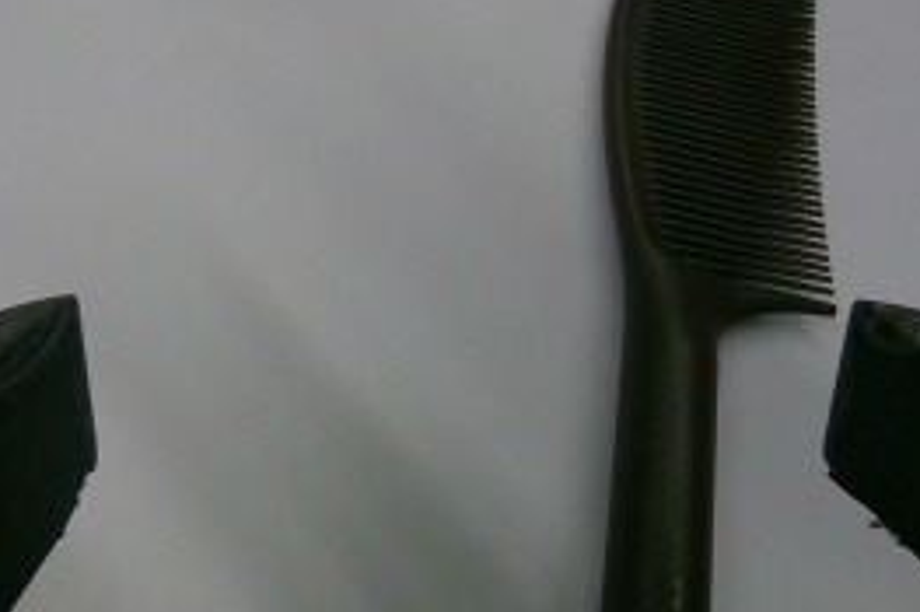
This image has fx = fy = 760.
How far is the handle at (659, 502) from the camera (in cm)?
14.0
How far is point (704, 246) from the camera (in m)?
0.163
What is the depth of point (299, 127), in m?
0.178
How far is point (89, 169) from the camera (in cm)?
17.2
